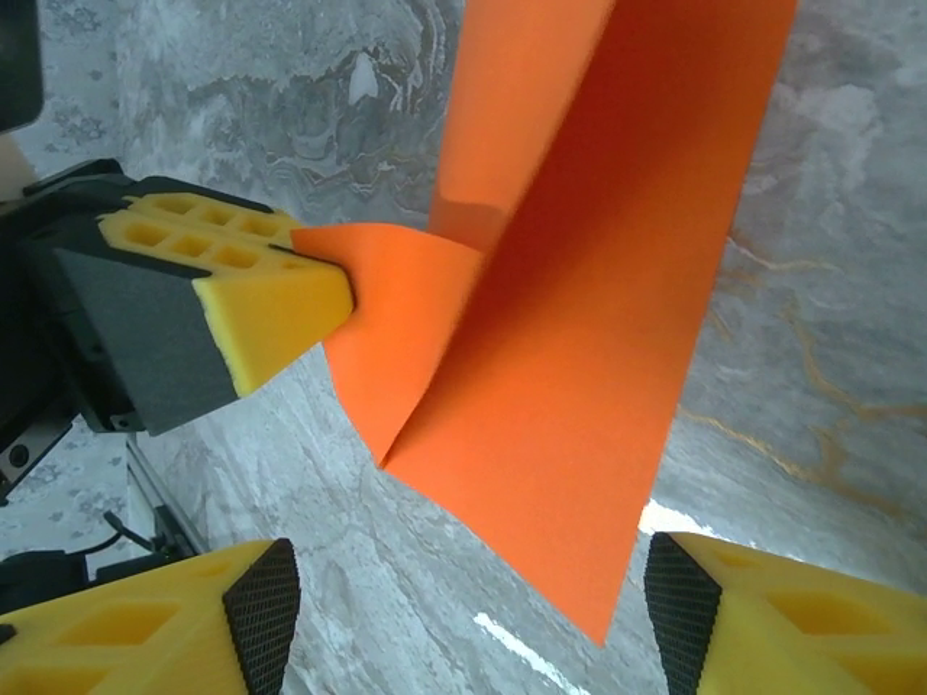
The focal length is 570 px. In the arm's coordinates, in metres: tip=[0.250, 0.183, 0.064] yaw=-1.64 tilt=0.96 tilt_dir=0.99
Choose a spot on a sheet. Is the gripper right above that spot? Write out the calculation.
Sheet: pixel (580, 333)
Going straight down, the gripper lands at: (653, 498)
Offset right in the image ≈ -0.018 m
Offset up in the image ≈ 0.038 m
Image right, in the arm's axes = (cos(yaw), sin(yaw)) = (cos(-1.64), sin(-1.64)) = (-0.069, -0.998)
Image up, in the arm's axes = (-sin(yaw), cos(yaw)) = (0.998, -0.069)
Move = offset right × image right + offset up × image up = -0.018 × (-0.069, -0.998) + 0.038 × (0.998, -0.069) = (0.039, 0.015) m
Goal = tip + move = (0.250, 0.183) + (0.039, 0.015) = (0.289, 0.198) m
Length of the move = √(0.039² + 0.015²) = 0.042 m
Lined up (within 0.02 m)? 0.042 ≥ 0.02, so no
